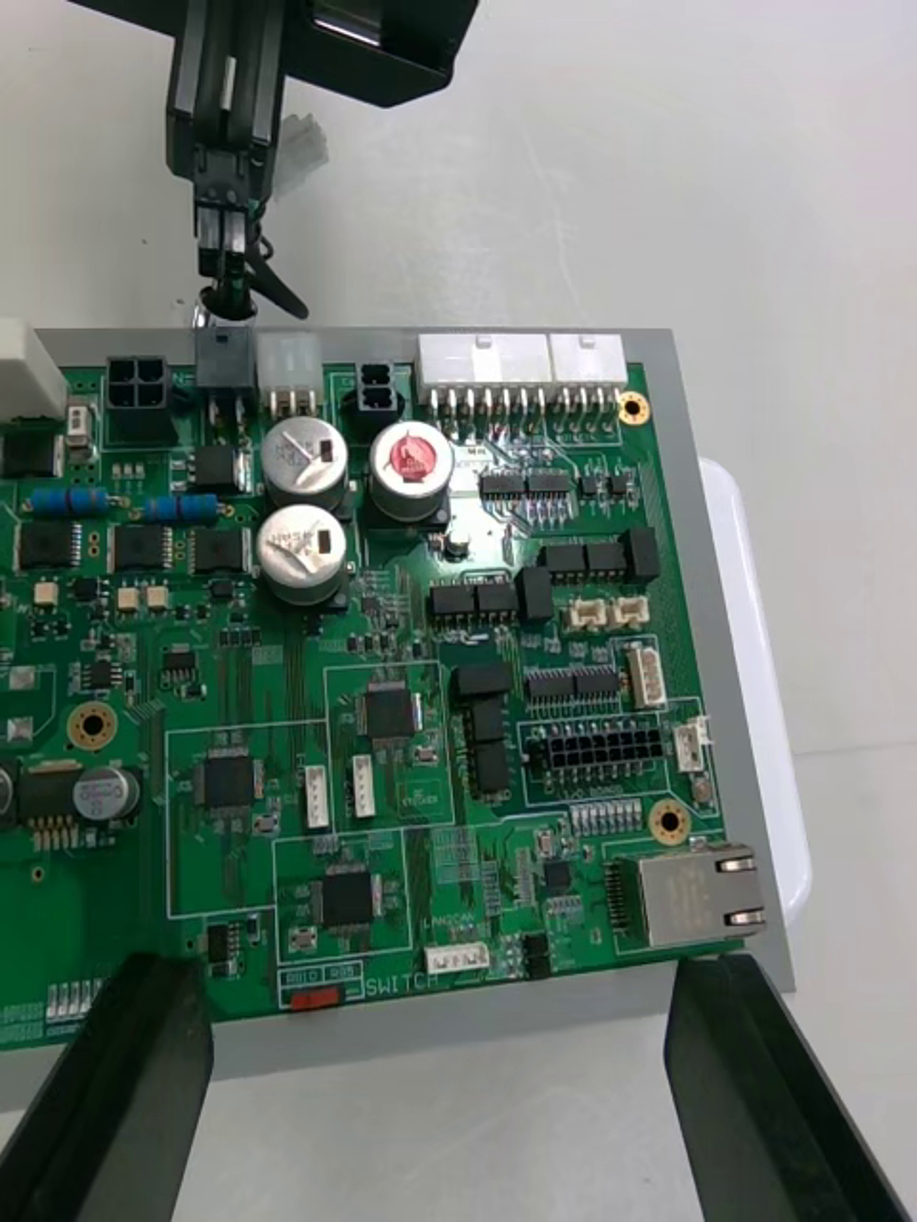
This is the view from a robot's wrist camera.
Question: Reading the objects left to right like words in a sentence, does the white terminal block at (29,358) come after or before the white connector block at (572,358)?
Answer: before

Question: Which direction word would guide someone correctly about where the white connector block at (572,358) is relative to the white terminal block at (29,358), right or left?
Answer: right

